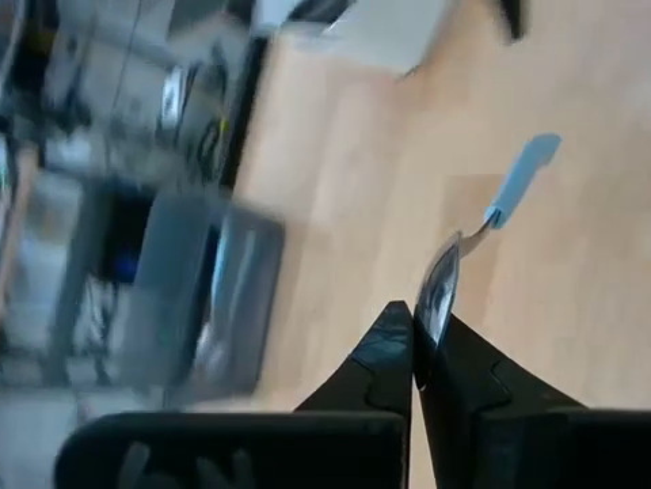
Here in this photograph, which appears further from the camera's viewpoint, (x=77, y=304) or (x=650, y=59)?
(x=77, y=304)

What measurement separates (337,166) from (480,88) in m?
0.142

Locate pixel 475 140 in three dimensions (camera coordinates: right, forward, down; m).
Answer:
(0.099, 0.282, -0.068)

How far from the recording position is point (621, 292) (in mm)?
198

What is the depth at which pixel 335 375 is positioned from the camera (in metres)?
0.068

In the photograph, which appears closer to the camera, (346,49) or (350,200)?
(346,49)

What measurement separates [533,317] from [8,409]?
4.338 m

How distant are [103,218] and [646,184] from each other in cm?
241.7

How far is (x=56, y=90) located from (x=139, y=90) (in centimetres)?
51.5

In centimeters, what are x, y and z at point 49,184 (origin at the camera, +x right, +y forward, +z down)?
(-142.3, 239.0, -31.3)

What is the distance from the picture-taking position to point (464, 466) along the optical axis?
0.061 metres

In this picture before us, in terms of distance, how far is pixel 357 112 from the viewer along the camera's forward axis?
1.256 ft

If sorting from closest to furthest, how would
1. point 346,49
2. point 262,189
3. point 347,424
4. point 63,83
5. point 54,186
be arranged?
point 347,424, point 346,49, point 262,189, point 54,186, point 63,83

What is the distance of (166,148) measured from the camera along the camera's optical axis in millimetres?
2916

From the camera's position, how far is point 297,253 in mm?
405

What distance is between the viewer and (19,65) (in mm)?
2375

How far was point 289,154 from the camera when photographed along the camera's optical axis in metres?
0.452
